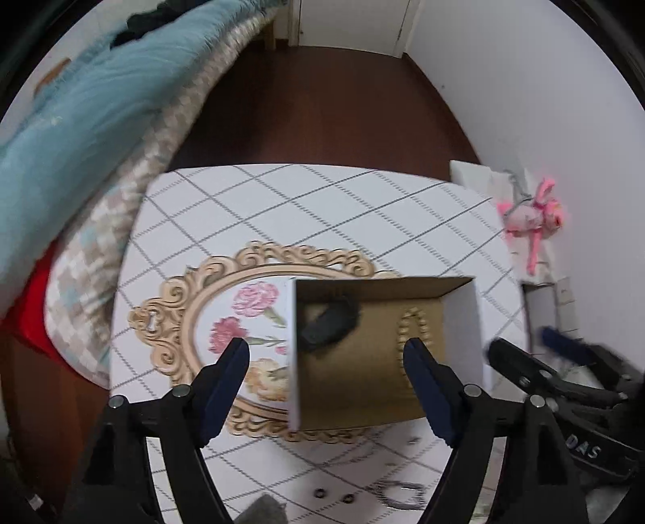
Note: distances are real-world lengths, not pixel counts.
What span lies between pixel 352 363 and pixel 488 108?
3.955ft

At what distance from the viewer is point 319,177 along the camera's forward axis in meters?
0.311

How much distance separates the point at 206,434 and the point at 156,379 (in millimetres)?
217

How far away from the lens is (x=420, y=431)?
219 millimetres

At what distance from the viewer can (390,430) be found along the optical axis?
21.9cm

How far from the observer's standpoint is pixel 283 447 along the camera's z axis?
20.4cm

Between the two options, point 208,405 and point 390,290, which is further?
point 390,290

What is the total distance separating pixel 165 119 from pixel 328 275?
1.433ft

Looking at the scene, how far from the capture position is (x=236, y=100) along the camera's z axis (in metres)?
0.974

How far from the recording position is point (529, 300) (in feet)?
2.201

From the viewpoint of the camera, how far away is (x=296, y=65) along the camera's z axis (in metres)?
1.162

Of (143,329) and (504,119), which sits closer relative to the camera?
(143,329)

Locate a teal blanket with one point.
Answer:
(81, 121)

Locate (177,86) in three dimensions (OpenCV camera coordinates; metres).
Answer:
(-0.290, -0.372, 0.319)

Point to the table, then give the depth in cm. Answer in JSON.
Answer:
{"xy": [323, 209], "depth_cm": 29.5}

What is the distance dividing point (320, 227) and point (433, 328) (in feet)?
0.576

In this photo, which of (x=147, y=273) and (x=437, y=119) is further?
(x=437, y=119)

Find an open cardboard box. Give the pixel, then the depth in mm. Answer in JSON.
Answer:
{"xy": [464, 323], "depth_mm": 221}

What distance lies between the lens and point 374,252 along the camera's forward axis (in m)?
0.283

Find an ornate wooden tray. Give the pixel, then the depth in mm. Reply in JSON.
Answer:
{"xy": [169, 323], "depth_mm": 232}

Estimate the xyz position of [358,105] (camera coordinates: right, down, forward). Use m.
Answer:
(0.174, -0.852, 1.037)

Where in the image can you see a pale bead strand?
(413, 327)

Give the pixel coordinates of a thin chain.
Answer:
(403,496)
